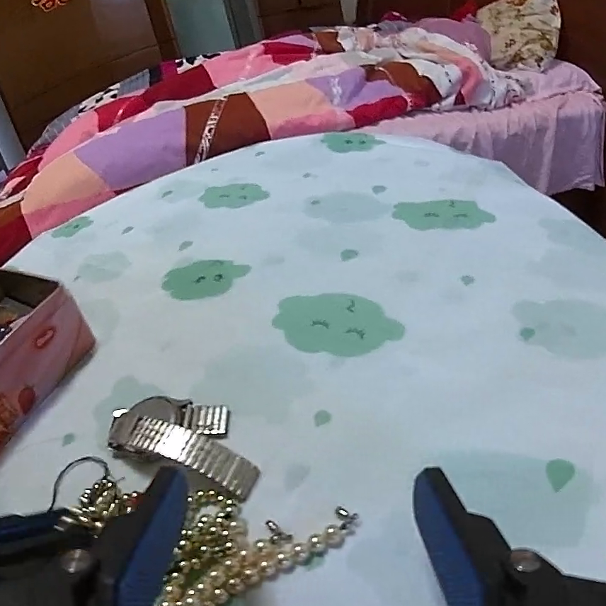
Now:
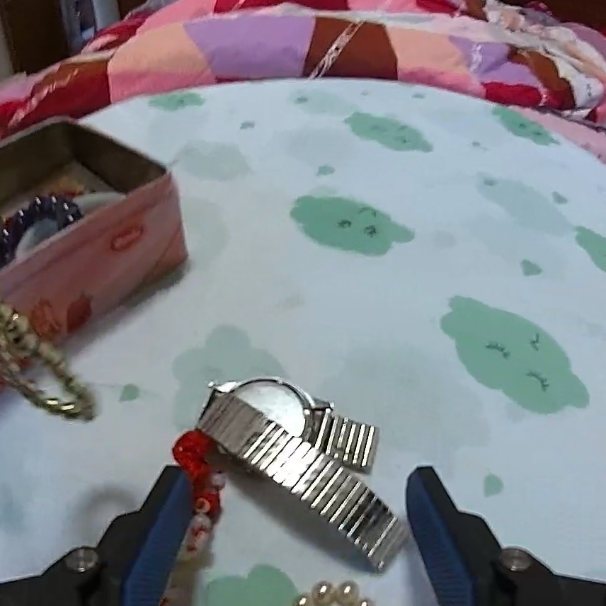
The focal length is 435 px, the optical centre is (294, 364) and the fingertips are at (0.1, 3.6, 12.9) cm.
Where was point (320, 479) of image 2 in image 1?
[196, 449]
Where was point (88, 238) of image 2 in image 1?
[17, 344]
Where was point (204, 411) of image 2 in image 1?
[110, 430]
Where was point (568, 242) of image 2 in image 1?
[385, 220]
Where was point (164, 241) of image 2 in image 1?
[73, 333]
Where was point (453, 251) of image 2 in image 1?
[283, 266]
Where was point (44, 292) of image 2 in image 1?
out of view
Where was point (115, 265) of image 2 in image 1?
[42, 358]
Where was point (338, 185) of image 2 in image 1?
[194, 252]
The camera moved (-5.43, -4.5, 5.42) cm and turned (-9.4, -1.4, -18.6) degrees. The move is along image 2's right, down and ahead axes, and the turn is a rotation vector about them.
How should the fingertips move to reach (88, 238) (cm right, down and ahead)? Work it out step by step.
Match in image 1: (17, 344)
Lens distortion: too large to triangulate
Estimated depth: about 15.2 cm
Right of the camera: about -8.1 cm
Down from the camera: about -5.0 cm
Offset = (right, down, depth) - fingertips = (-8.1, -5.0, 15.2) - (0.1, 3.6, 12.9) = (-8.2, -8.6, 2.3) cm
Between the fingers? no
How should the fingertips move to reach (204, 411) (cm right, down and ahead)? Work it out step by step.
Match in image 1: (110, 430)
Lens distortion: large, but it mostly cancels out here
Corrected for the turn = (110, 430) rotated by (9.4, 1.4, 18.6) degrees = (122, 299)
Disparity in y = 299 - 411 = -112 px
Pixels from centre = 299 - 364 = -65 px
Depth = (focal length * move down - pixels from centre * move ahead) / disparity = (435 * (-4.5) - (-65) * 5.42) / (-112) = (-1957.5 - (-352.3)) / (-112) = -1605.2 / (-112) = 14.3 cm
Right of the camera = (x - centre x) * depth / focal length = (204 - 294) * 14.3 / 435 = -3.0 cm
Down from the camera = (y - centre y) * depth / focal length = (411 - 364) * 14.3 / 435 = 1.5 cm
Offset = (right, down, depth) - fingertips = (-3.0, 1.5, 14.3) - (0.1, 3.6, 12.9) = (-3.1, -2.1, 1.4) cm
Between the fingers? no
